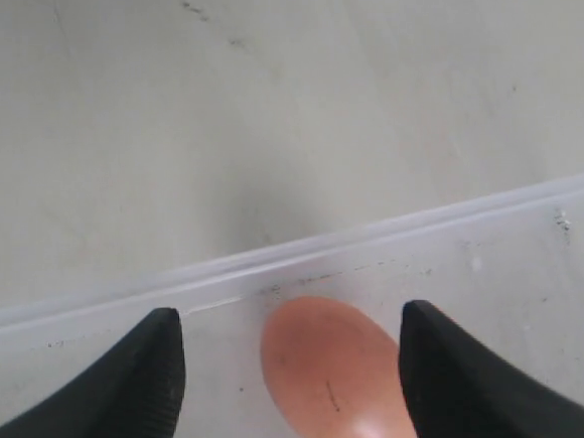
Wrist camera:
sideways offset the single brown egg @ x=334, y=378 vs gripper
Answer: 0.013 m to the right
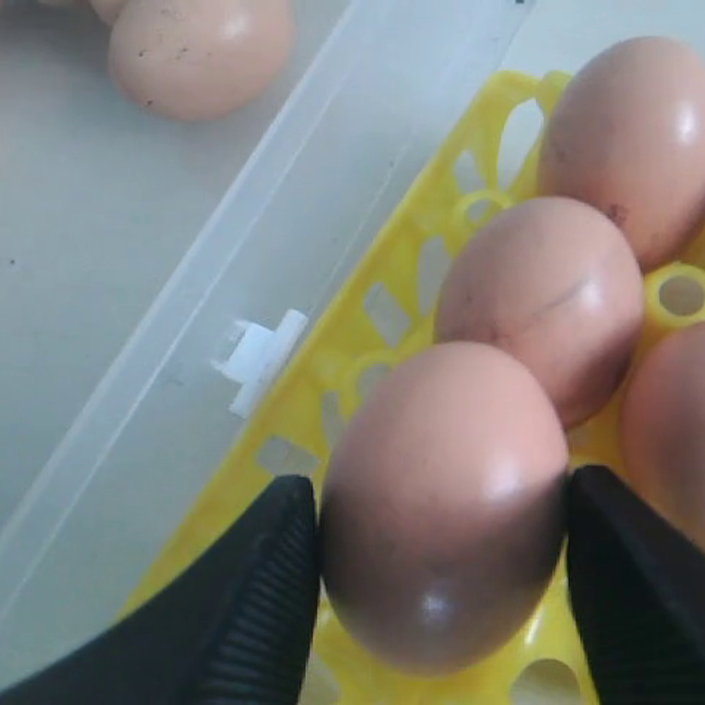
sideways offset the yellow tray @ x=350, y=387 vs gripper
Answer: 0.019 m to the left
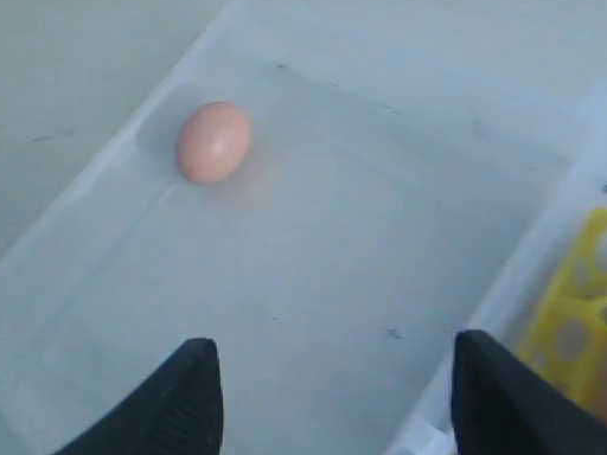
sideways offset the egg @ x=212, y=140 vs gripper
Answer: 0.067 m to the left
